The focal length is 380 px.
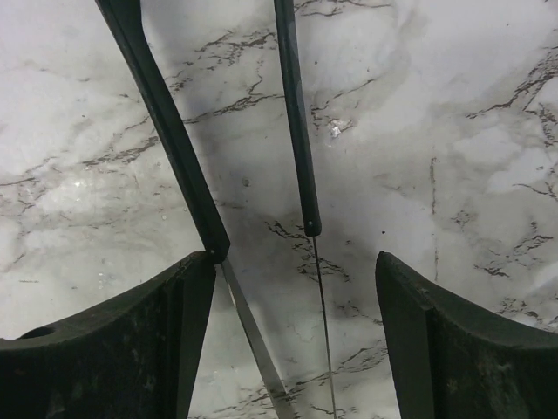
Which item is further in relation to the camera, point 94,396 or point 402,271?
point 402,271

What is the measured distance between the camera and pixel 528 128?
147mm

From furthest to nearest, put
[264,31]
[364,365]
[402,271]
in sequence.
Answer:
1. [364,365]
2. [264,31]
3. [402,271]

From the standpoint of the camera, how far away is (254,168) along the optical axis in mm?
151

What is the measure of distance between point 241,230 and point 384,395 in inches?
3.96

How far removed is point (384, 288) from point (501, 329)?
55 millimetres

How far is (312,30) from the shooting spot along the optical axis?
14.1cm

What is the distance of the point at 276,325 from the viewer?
163 mm

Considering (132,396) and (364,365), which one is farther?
(364,365)

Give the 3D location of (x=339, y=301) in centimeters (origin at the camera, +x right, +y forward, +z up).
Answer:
(2.6, 16.1, -3.9)

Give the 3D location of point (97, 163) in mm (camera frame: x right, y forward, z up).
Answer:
(-70, 151, 18)

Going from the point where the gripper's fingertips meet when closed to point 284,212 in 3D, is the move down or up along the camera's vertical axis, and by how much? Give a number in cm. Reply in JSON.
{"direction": "up", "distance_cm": 1.8}

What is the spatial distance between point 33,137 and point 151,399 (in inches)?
4.39

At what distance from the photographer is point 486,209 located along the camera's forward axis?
0.503 ft

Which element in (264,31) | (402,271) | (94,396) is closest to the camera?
(94,396)

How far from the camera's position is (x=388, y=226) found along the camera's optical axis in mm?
155

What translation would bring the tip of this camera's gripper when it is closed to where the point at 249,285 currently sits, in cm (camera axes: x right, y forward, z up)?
(-1.8, 1.1, -1.2)

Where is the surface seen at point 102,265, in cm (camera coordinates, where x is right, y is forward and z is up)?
(-7.1, 15.8, -2.3)

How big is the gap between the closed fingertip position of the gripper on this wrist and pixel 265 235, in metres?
0.016

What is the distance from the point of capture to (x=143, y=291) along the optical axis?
0.335 ft

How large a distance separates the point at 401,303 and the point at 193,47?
0.115 metres

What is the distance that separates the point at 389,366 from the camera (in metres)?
0.166

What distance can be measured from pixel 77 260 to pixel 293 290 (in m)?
0.088

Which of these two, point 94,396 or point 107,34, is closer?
point 94,396

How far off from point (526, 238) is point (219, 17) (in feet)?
0.505

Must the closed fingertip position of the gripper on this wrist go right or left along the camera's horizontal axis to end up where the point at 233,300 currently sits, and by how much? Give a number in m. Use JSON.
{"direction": "left", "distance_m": 0.025}

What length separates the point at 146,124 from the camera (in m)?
0.148
